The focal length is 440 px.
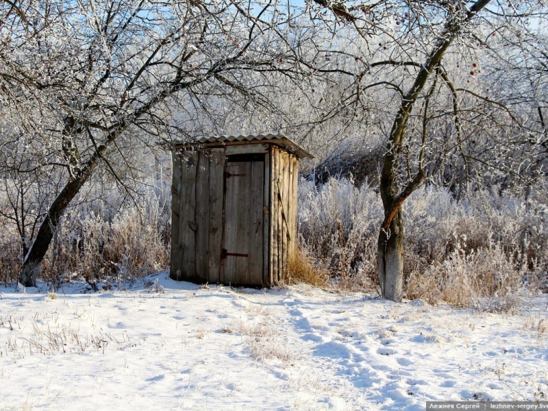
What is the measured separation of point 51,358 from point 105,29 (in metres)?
4.69

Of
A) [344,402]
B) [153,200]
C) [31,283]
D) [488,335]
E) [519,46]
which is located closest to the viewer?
[344,402]

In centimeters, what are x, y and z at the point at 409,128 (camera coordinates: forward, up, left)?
(645, 114, -200)

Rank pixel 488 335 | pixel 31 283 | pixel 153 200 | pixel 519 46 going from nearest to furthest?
pixel 488 335 < pixel 519 46 < pixel 31 283 < pixel 153 200

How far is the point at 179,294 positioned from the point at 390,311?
9.10ft

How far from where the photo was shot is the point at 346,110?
595 cm

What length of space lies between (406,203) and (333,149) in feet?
22.8

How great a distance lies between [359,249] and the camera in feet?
27.5

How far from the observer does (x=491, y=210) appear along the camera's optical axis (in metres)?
8.34

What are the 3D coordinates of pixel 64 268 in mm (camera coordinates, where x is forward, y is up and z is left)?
(7723, -1090, 3648)

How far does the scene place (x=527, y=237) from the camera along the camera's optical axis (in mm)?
8316

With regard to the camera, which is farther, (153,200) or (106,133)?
(153,200)

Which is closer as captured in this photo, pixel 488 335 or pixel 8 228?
pixel 488 335

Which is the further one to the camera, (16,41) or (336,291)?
(336,291)

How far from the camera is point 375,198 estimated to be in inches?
379

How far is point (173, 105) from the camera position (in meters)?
6.95

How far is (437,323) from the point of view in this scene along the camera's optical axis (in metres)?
4.44

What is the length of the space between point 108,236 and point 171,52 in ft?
12.0

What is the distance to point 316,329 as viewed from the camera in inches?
175

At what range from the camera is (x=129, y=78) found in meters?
6.07

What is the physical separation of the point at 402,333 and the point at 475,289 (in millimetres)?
2626

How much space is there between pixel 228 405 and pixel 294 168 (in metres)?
5.45

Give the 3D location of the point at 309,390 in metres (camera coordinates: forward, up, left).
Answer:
(2.83, -1.19, -0.23)
